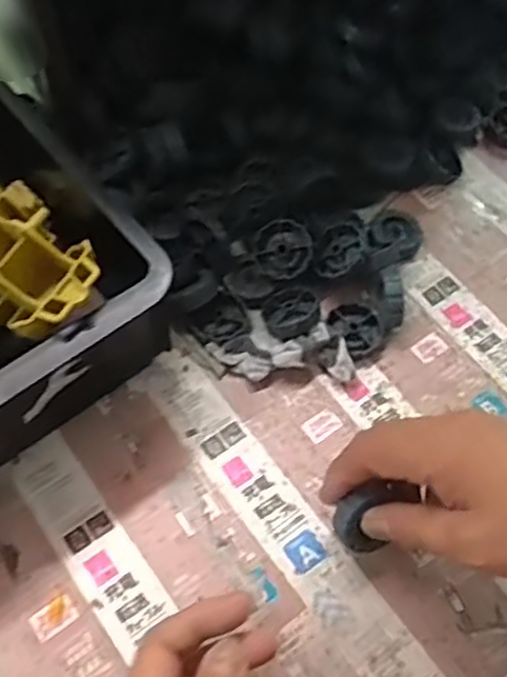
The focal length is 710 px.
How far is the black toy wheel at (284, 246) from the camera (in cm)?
47.9
